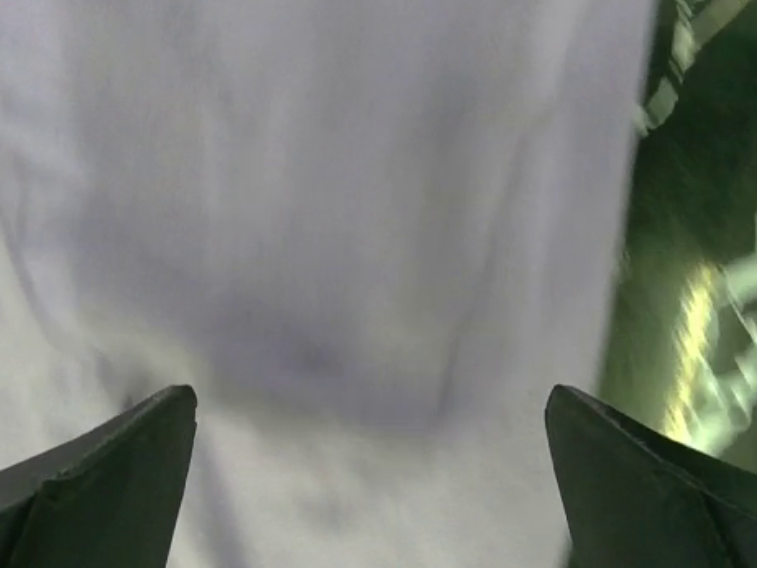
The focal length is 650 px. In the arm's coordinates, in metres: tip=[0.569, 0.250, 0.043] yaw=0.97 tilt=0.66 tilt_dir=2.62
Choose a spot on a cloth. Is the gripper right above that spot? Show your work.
Cloth: pixel (294, 166)
Spot straight below the gripper: (376, 366)
Gap right in the picture: about -0.020 m
Gap up in the picture: about 0.053 m
Picture right, in the arm's axes = (cos(yaw), sin(yaw)) = (cos(0.97), sin(0.97)) = (0.565, 0.825)
Picture up, in the arm's axes = (-sin(yaw), cos(yaw)) = (-0.825, 0.565)
Move = gap right * picture right + gap up * picture up = -0.020 * (0.565, 0.825) + 0.053 * (-0.825, 0.565) = (-0.055, 0.013) m
Goal = tip + move = (0.569, 0.250) + (-0.055, 0.013) = (0.514, 0.263) m
Distance to move = sqrt((-0.055)^2 + 0.013^2) = 0.057 m
Lined up (within 0.02 m)? 0.057 >= 0.02, so no
